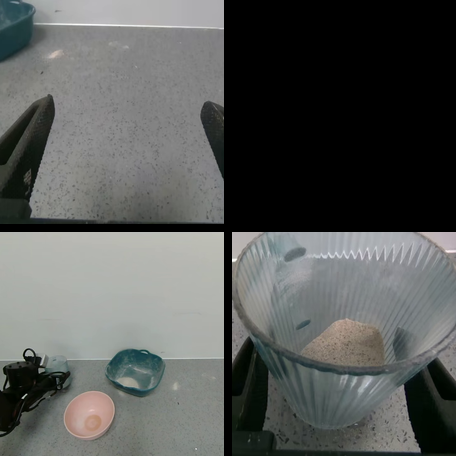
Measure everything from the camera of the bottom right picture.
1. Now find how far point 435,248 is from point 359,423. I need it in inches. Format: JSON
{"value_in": 5.2}
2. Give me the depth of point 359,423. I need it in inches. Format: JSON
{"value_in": 6.6}
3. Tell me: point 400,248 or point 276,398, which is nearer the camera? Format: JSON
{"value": "point 400,248"}
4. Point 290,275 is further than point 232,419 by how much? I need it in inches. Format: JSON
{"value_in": 2.1}
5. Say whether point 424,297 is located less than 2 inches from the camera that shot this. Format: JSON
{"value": false}
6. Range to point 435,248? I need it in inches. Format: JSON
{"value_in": 3.9}
